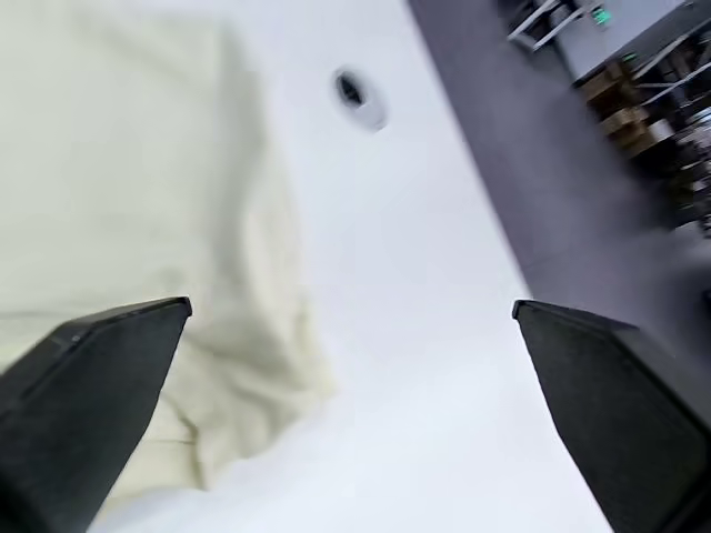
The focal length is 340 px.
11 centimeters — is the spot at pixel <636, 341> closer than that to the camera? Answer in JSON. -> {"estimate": true}
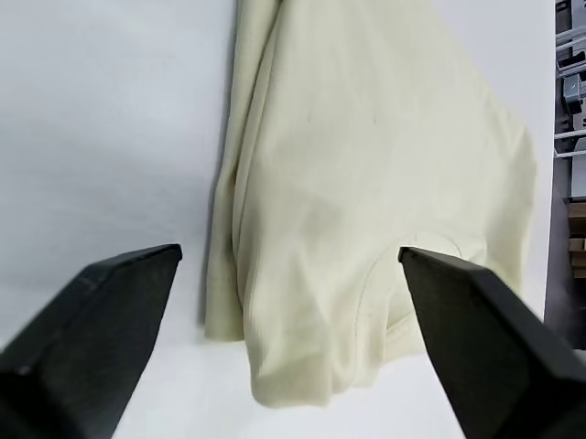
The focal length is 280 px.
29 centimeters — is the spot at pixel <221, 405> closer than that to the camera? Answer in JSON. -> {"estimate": true}
